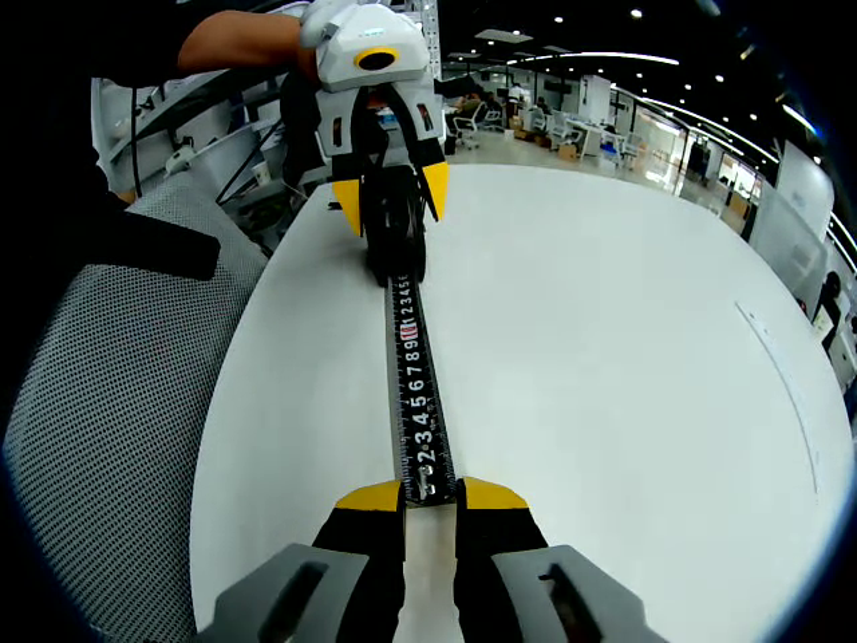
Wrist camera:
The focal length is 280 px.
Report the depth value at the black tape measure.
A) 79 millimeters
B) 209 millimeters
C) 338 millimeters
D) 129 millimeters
D)

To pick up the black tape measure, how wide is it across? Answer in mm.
24 millimeters

